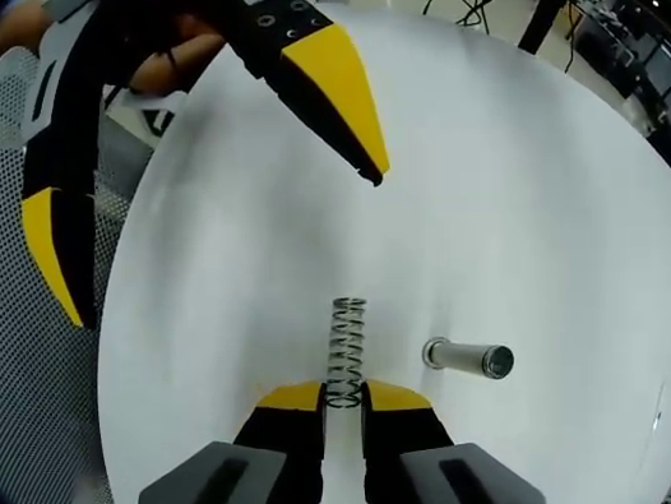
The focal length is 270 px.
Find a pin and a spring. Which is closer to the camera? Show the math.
Pin: pixel (467, 359), depth ≈ 8.4 cm
Spring: pixel (348, 345), depth ≈ 12.4 cm
Depths: 8.4 < 12.4
Closer: pin
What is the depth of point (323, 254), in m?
0.14
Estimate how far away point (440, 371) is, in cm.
12.3
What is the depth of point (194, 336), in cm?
12.6
